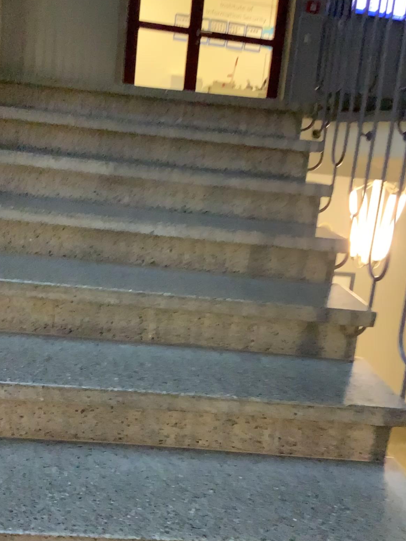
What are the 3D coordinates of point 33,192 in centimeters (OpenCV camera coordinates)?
(-65, -30, 211)

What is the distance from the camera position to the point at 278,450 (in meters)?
1.43

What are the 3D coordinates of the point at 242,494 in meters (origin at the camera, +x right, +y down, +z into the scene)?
(0.09, 0.50, 1.25)

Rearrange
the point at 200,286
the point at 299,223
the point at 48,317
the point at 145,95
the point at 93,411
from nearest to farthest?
the point at 93,411 < the point at 48,317 < the point at 200,286 < the point at 299,223 < the point at 145,95

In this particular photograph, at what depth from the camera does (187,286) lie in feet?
5.70

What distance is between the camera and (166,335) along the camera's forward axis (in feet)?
5.41

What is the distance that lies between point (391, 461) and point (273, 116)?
159cm

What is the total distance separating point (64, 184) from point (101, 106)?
614 mm

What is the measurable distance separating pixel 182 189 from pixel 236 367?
36.0 inches

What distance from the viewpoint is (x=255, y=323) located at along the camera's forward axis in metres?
1.65

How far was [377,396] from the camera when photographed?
148cm

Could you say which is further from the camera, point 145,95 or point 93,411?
point 145,95

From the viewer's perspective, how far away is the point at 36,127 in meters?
2.41

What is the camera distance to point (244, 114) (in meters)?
2.56

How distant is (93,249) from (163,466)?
840mm

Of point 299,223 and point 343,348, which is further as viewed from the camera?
point 299,223

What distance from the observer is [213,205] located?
2.14m

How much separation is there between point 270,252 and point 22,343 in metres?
0.86

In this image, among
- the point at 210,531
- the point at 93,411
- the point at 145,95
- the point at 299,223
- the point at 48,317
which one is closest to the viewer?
the point at 210,531

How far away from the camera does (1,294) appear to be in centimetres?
159

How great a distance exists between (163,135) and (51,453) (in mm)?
1556

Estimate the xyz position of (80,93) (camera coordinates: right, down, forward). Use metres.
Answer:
(-0.59, -0.85, 2.65)
